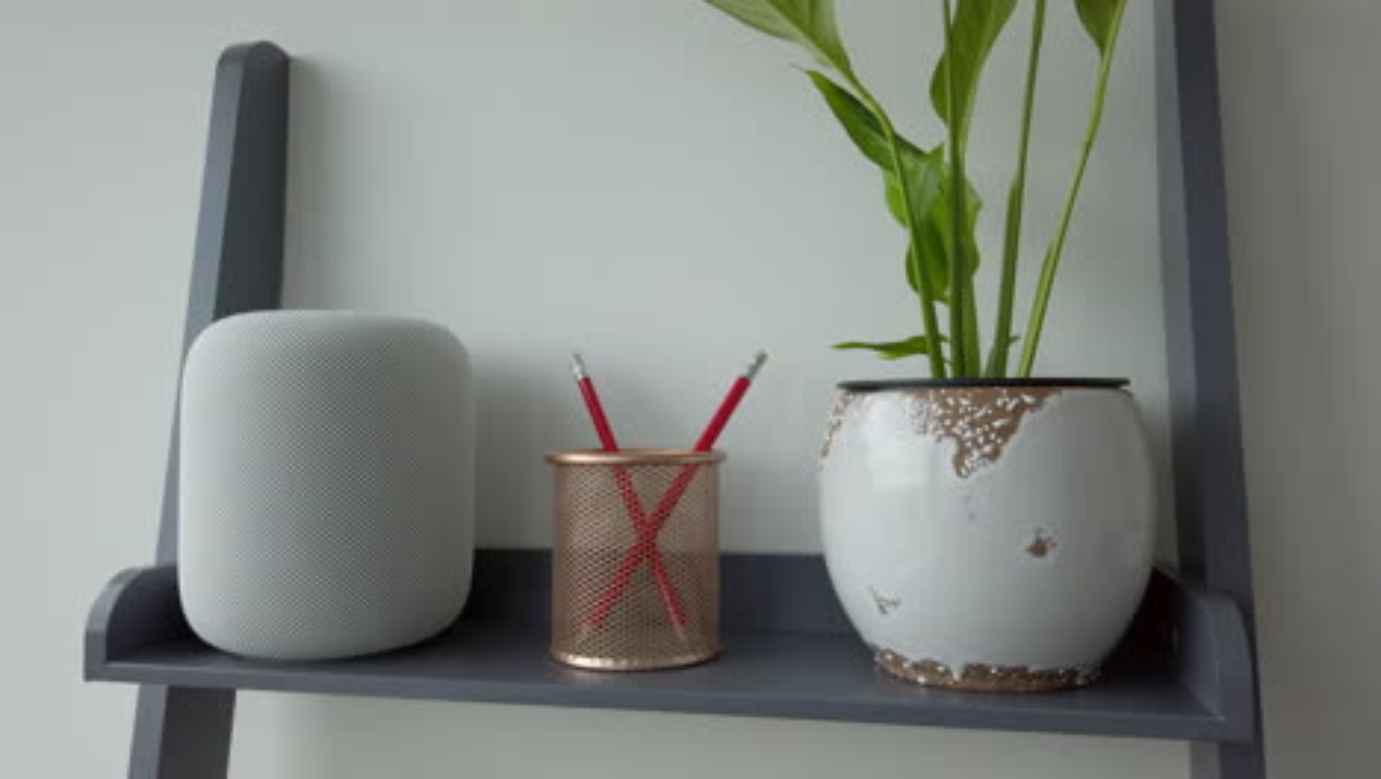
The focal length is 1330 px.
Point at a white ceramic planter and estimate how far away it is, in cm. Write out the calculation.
Location: (990, 526)
Endpoints: (821, 488), (1149, 565)
Size in the image = √((1149 - 821)² + (565 - 488)²) = 337 px
Real size ≈ 14.7 cm
Depth = focal length × real size / size in the image = 1330 × 14.7 / 337 = 58.0 cm
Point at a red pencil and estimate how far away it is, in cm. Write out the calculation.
Location: (674, 497)
Endpoints: (594, 624), (762, 352)
Size in the image = √((762 - 594)² + (624 - 352)²) = 320 px
Real size ≈ 15.9 cm
Depth = focal length × real size / size in the image = 1330 × 15.9 / 320 = 66.1 cm
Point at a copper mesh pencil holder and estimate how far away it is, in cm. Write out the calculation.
Location: (635, 559)
Endpoints: (630, 668), (641, 449)
Size in the image = √((641 - 630)² + (668 - 449)²) = 219 px
Real size ≈ 10.9 cm
Depth = focal length × real size / size in the image = 1330 × 10.9 / 219 = 66.2 cm
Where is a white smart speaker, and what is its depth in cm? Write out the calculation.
Location: (326, 485)
Endpoints: (308, 659), (340, 314)
Size in the image = √((340 - 308)² + (659 - 314)²) = 346 px
Real size ≈ 17.2 cm
Depth = focal length × real size / size in the image = 1330 × 17.2 / 346 = 66.1 cm
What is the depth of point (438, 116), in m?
0.808
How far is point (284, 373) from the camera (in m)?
0.654
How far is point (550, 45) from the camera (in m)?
0.797
